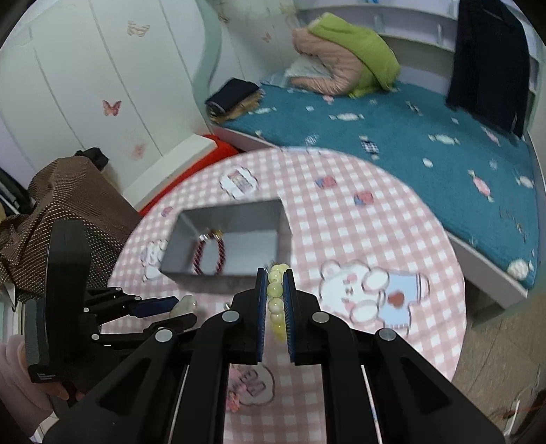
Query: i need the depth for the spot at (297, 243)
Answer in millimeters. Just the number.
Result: 279
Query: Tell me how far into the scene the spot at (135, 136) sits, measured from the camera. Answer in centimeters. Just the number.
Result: 105.5
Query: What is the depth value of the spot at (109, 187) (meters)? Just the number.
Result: 0.779
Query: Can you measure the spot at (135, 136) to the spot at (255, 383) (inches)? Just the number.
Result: 54.5
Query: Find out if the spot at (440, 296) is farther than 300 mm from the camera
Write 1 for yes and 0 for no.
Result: 0
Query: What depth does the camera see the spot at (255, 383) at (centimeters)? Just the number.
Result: 18.5
